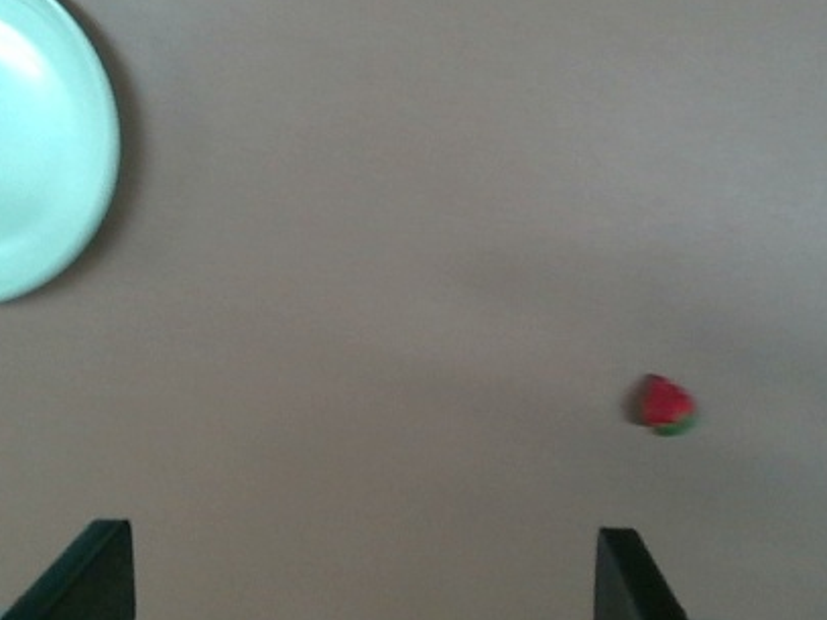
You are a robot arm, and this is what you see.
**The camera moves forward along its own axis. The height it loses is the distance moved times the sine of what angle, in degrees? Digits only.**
76

